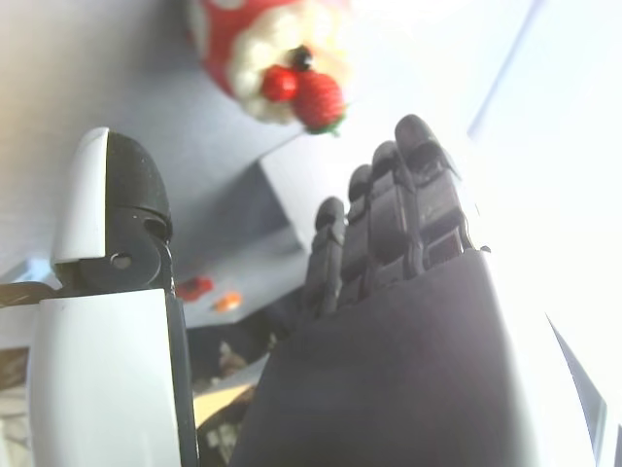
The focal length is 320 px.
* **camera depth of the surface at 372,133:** 24.2 centimeters
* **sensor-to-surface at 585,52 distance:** 26.3 centimeters
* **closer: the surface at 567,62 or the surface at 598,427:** The surface at 567,62
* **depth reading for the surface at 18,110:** 13.5 centimeters
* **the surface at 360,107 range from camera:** 24.8 centimeters
